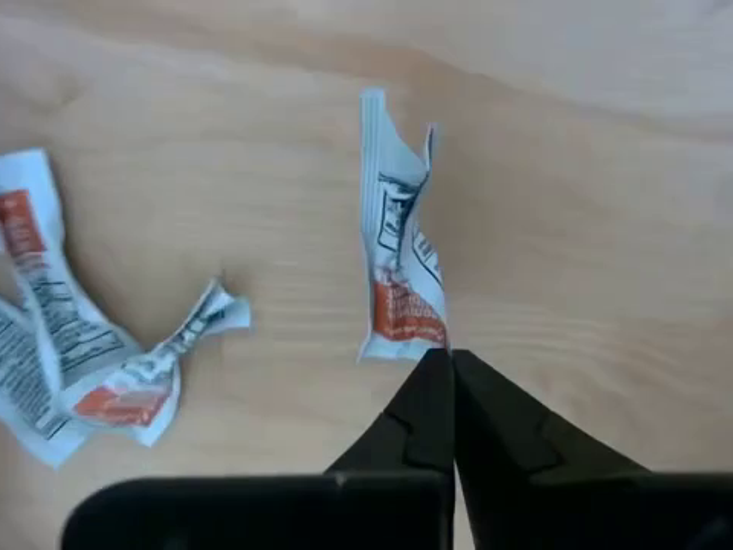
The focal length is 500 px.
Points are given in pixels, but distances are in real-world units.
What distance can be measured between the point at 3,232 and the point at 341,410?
0.094 meters

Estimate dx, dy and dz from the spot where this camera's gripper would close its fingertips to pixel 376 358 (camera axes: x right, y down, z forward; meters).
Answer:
(-0.015, 0.002, 0.024)

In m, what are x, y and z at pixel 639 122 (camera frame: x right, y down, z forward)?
(0.060, -0.034, 0.105)

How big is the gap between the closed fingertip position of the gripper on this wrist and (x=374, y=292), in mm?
26

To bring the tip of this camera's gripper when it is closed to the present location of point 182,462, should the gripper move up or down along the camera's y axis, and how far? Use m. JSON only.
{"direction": "down", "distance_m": 0.036}

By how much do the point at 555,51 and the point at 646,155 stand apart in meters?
0.032

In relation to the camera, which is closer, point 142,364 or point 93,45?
point 93,45

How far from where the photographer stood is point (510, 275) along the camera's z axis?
12.1 centimetres

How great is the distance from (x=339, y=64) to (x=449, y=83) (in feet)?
0.078

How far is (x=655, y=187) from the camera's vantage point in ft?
0.362

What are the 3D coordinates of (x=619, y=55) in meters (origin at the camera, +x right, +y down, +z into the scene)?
(0.053, -0.046, 0.100)

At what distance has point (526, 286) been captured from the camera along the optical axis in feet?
0.400

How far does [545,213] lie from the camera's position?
0.376 ft

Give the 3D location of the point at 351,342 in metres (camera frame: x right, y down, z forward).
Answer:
(-0.004, 0.018, 0.131)

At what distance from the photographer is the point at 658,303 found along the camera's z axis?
0.399 feet

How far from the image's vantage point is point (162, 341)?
0.134m

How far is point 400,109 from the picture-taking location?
10.8 centimetres

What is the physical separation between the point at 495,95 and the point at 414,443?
0.251ft

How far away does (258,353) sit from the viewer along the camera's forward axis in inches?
5.29

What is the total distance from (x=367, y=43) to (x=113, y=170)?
0.064 meters

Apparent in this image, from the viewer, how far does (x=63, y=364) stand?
130 mm

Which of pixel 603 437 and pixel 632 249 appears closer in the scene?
pixel 632 249

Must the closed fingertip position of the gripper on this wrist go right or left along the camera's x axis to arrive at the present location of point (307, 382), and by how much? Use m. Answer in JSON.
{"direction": "left", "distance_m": 0.034}

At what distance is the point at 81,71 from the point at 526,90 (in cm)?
9.5

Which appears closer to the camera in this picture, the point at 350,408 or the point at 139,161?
the point at 139,161
